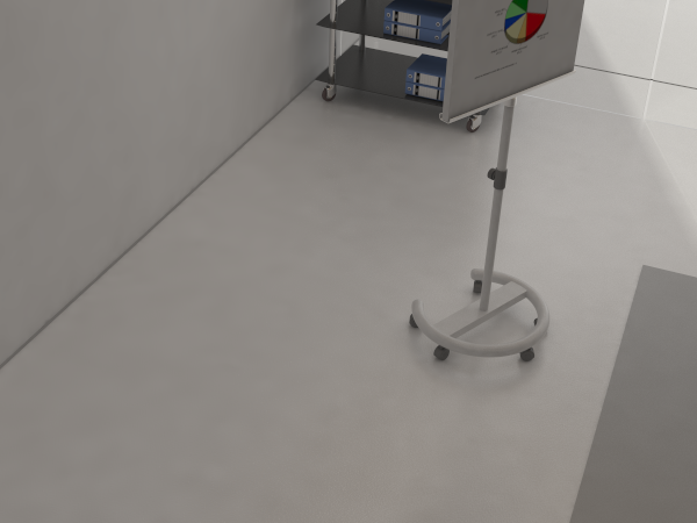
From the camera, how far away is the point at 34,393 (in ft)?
12.3

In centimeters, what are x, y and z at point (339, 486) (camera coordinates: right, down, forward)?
(-3, 73, 340)

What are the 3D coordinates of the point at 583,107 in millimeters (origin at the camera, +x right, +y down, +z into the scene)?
(1358, -889, 5853)

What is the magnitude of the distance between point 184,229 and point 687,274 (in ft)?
7.36

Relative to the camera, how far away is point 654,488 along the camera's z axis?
11.2ft

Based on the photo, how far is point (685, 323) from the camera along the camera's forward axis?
13.7ft

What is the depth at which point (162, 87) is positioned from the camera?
14.5 feet

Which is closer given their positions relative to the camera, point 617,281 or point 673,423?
point 673,423

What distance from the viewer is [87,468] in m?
3.45

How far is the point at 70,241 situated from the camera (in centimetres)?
407

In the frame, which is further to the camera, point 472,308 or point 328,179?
point 328,179

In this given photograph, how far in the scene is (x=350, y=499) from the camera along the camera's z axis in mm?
3359

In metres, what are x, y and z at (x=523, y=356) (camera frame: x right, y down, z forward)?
(0.67, 0.36, 3.94)

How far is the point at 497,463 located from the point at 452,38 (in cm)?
143

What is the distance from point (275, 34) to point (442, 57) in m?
0.94

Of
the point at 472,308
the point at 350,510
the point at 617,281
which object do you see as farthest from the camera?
the point at 617,281

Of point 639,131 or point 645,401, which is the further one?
point 639,131

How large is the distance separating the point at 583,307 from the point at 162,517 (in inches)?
76.1

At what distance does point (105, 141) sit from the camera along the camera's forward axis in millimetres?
4126

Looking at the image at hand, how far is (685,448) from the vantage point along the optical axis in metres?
3.58

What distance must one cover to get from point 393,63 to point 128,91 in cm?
213

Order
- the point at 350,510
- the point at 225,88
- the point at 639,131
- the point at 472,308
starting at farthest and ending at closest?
the point at 639,131, the point at 225,88, the point at 472,308, the point at 350,510

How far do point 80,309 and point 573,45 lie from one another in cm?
215
